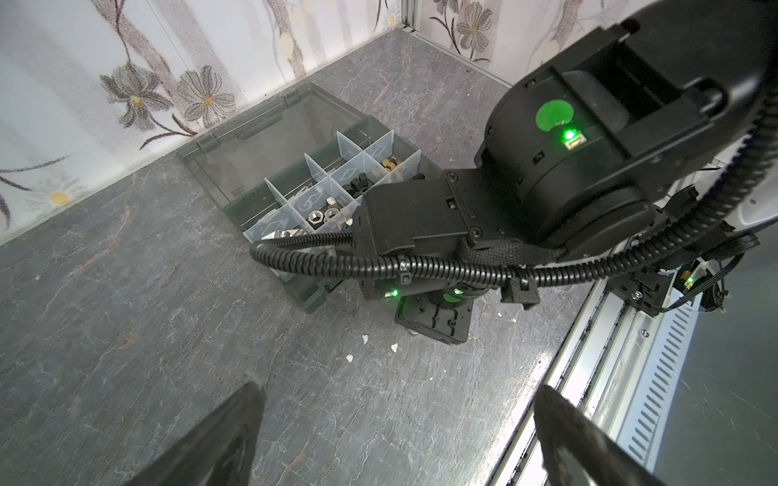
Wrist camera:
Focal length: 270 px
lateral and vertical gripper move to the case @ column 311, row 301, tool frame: 10.7 cm left and 13.3 cm down.
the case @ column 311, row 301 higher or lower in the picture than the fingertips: Higher.
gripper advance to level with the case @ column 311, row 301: 21.7 cm.
